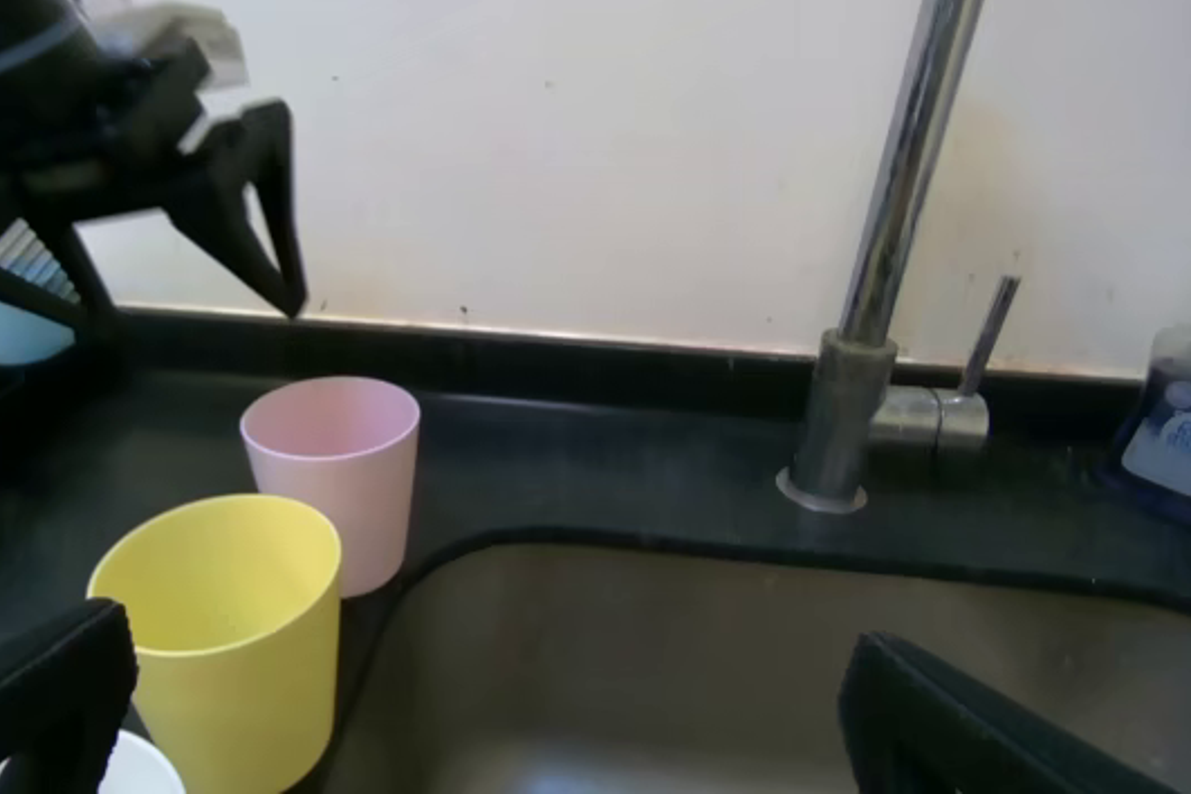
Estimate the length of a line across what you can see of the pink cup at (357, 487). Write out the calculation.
True size ≈ 6.3 cm
Edge pixels: (259, 487), (413, 487)
Size in pixels = 413 - 259 = 154 px
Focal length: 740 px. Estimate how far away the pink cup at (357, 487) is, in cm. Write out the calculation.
Depth = focal length · true size / size in pixels = 740 · 6.3 / 154 = 30.3 cm
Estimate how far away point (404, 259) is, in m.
0.478
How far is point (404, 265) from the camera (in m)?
0.480
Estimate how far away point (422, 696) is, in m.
0.297
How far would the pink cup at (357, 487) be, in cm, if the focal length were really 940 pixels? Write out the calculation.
Depth = focal length · true size / size in pixels = 940 · 6.3 / 154 = 38.5 cm
